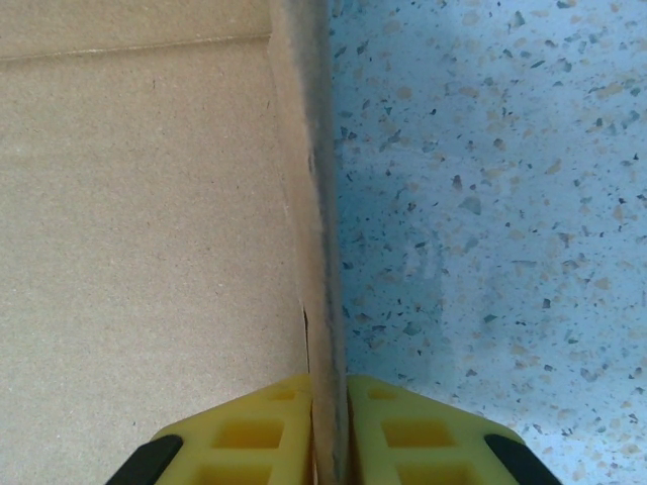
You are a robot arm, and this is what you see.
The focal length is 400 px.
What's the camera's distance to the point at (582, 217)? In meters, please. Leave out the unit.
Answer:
0.099
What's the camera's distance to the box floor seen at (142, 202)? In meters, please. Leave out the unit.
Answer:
0.101
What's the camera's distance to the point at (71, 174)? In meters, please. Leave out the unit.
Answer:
0.100
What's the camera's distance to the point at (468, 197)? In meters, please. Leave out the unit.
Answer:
0.100
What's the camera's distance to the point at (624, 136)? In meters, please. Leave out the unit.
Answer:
0.096
